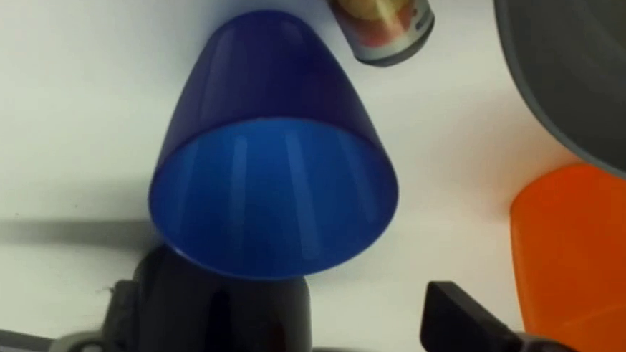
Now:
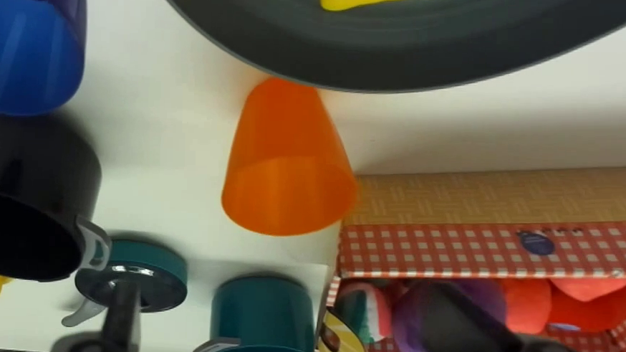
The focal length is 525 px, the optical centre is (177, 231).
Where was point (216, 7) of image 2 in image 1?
[590, 106]
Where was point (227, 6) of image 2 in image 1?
[602, 100]
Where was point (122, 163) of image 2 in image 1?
[324, 279]
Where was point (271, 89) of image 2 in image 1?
[569, 184]
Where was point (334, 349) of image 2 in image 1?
out of view
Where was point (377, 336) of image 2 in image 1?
out of view
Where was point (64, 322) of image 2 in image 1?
out of view
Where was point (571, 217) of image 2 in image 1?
out of view
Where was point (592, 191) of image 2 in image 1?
out of view
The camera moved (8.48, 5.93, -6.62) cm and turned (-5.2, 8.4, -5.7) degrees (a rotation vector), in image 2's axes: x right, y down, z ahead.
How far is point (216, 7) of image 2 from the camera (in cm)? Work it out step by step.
In image 1: (590, 106)
Lens distortion: small
Corrected for the turn = (590, 106) rotated by (5.2, -8.4, 5.7) degrees = (496, 105)
Disparity in x = 496 - 216 = 280 px
Pixels from centre = 496 - 177 = 319 px
Depth = (focal length · move right - pixels from centre · move ahead) / disparity = (525 · 8.48 - 319 · (-6.62)) / 280 = (4452 - (-2111.78)) / 280 = 6563.78 / 280 = 23.4 cm
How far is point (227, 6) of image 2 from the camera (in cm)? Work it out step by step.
In image 1: (602, 100)
Lens distortion: small
Corrected for the turn = (602, 100) rotated by (5.2, -8.4, 5.7) degrees = (507, 100)
Disparity in x = 507 - 227 = 280 px
Pixels from centre = 507 - 177 = 330 px
Depth = (focal length · move right - pixels from centre · move ahead) / disparity = (525 · 8.48 - 330 · (-6.62)) / 280 = (4452 - (-2184.6)) / 280 = 6636.6 / 280 = 23.7 cm
